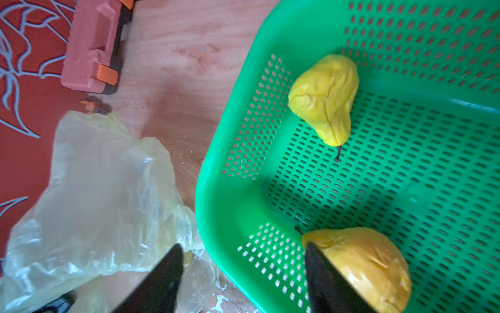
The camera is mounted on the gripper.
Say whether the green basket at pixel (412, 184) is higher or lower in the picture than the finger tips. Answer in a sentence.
The green basket at pixel (412, 184) is higher in the picture.
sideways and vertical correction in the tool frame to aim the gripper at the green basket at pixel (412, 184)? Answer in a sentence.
You'd move 17.3 cm right and 2.1 cm down.
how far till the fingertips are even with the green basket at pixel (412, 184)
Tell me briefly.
About 8.8 cm, forward only.
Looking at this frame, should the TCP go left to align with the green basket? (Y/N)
N
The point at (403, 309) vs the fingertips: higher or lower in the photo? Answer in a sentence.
In the photo, the point at (403, 309) appears lower than the fingertips.
